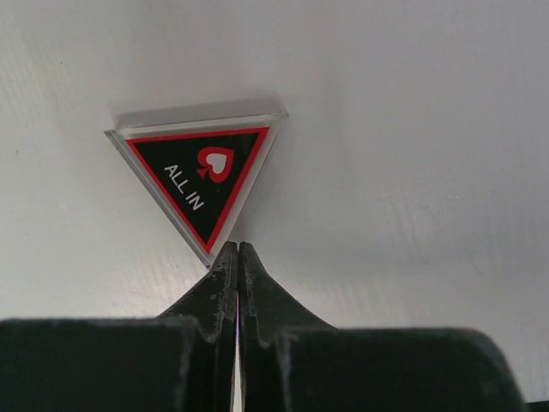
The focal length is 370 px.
Input: Point column 263, row 102 is how far from the camera?
a. 85 mm b. 230 mm c. 140 mm d. 378 mm
Output: c
Input: What's the range from the camera to point column 17, row 256?
a. 255 mm b. 69 mm c. 165 mm d. 106 mm
Output: c
Input: Point column 310, row 105 is how far from the camera?
a. 93 mm b. 62 mm c. 140 mm
Output: c
Input: camera to point column 333, row 374 distance pls
a. 62 mm b. 31 mm
Output: b
Input: Give me the depth of point column 172, row 183.
a. 35 mm b. 143 mm c. 71 mm d. 290 mm
Output: b
Input: Where along the depth axis is point column 370, row 216, counting from the camera?
a. 150 mm b. 83 mm c. 271 mm d. 487 mm
Output: a
